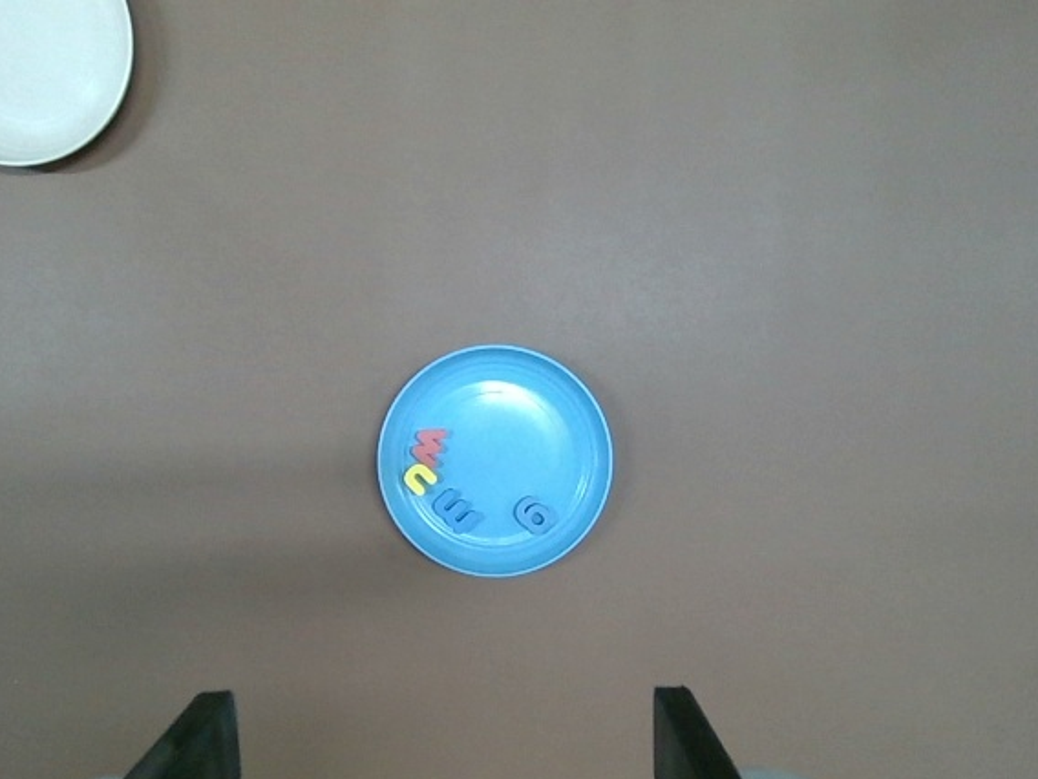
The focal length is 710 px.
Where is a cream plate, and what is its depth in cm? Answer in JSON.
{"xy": [17, 81], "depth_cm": 57.9}
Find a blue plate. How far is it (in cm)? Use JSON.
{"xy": [496, 443], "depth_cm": 61.1}
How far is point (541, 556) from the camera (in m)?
0.61
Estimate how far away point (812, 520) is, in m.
0.62
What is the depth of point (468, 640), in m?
0.64
